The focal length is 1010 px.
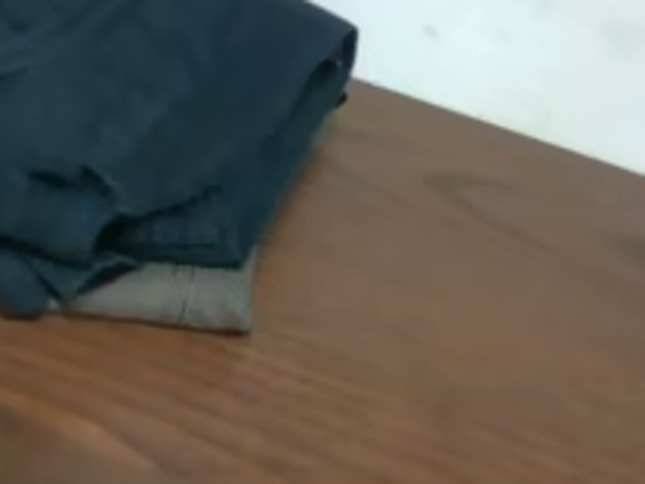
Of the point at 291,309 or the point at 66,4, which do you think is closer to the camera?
the point at 291,309

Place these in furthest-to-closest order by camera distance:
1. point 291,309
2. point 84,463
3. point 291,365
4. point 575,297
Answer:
point 575,297, point 291,309, point 291,365, point 84,463

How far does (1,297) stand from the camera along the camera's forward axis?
34.7cm

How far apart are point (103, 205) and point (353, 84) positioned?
278mm

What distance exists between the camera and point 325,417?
357 millimetres

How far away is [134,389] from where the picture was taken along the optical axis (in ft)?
1.12

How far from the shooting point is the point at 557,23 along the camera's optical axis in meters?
0.57

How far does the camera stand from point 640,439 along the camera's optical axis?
40.0cm

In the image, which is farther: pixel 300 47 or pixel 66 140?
pixel 300 47

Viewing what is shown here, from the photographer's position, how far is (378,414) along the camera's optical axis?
14.44 inches

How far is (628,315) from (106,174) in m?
0.26

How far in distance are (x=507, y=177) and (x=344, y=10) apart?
0.14 metres

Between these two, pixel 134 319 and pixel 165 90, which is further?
pixel 165 90

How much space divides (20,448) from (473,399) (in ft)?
0.56

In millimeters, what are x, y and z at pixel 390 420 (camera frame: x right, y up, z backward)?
(25, -66, -367)

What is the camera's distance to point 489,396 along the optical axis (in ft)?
1.29

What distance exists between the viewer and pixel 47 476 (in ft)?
0.99

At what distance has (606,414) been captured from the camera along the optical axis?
1.333ft

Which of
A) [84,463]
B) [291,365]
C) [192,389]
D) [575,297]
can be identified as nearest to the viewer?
[84,463]

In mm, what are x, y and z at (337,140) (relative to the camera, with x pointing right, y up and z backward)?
(9, 54, -537)

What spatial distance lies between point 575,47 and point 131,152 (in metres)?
0.30

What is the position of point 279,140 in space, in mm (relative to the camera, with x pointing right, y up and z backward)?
(-19, 45, -451)

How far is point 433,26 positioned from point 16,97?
281 mm
